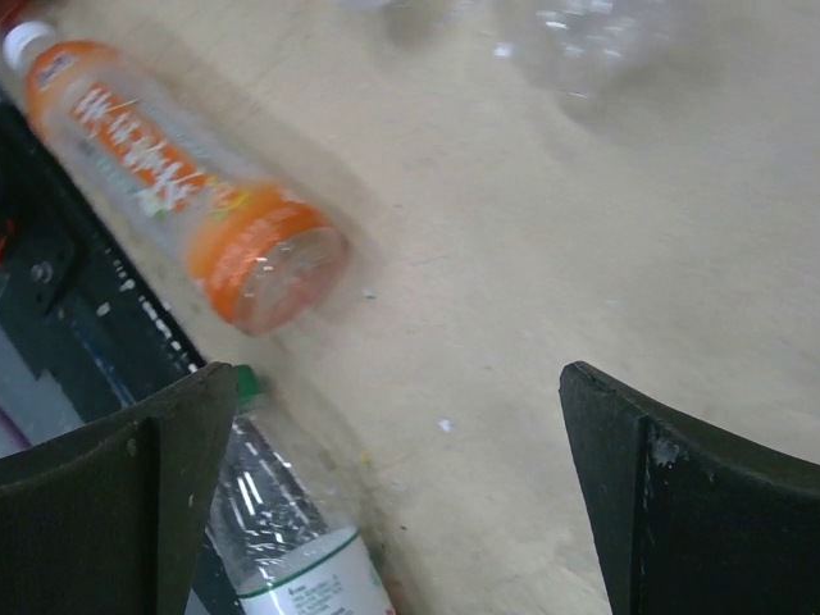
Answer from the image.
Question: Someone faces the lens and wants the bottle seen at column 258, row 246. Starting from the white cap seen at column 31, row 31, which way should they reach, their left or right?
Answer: left

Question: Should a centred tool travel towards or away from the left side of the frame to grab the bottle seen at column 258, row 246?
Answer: towards

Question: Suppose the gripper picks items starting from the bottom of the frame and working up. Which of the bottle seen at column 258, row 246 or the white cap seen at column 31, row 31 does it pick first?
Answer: the bottle

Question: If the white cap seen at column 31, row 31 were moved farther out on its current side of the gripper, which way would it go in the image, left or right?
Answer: left

